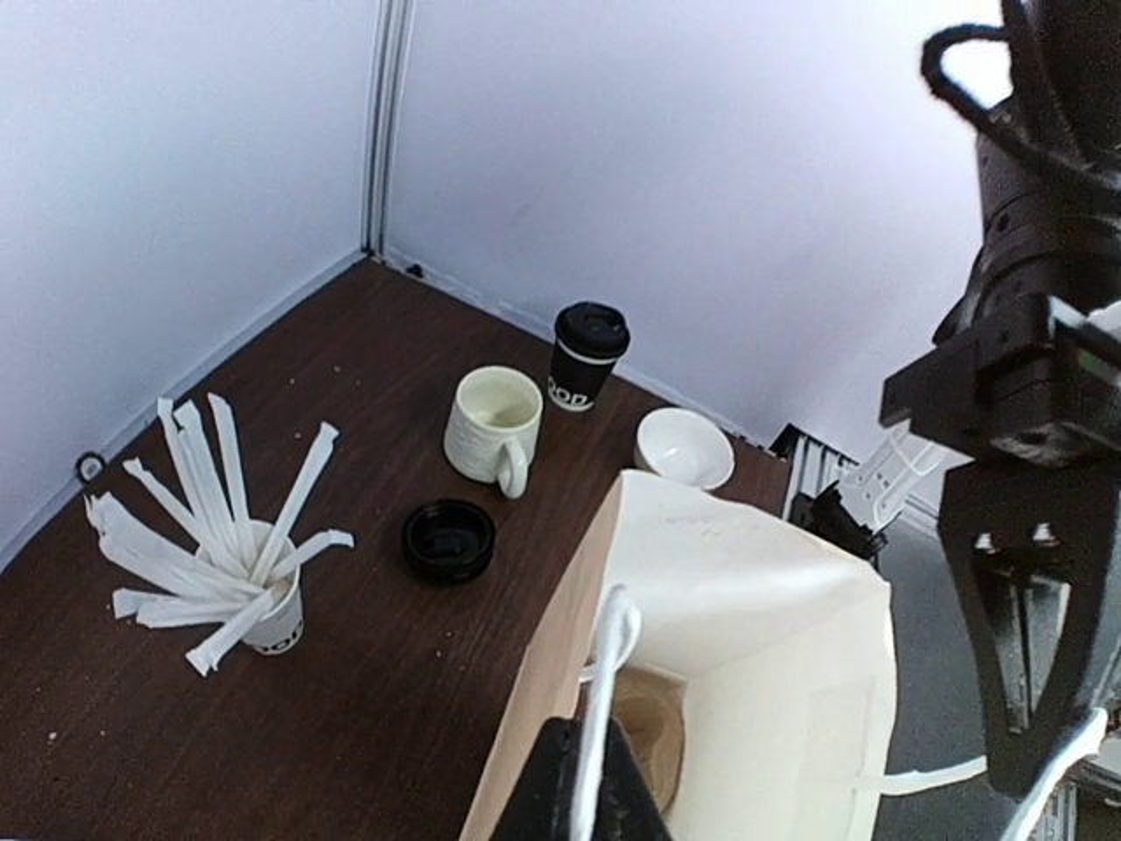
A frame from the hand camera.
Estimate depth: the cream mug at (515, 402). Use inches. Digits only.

24.9

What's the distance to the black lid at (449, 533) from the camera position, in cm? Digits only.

56.4

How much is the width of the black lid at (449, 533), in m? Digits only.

0.086

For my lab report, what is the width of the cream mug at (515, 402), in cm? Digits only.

9.2

